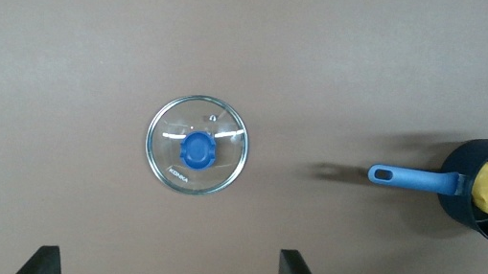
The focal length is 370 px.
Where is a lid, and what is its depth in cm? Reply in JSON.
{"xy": [197, 146], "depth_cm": 58.3}
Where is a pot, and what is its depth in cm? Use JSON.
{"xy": [467, 195], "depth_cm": 57.6}
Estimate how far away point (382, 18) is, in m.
0.62
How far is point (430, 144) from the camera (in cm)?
65.1
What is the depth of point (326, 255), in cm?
66.6
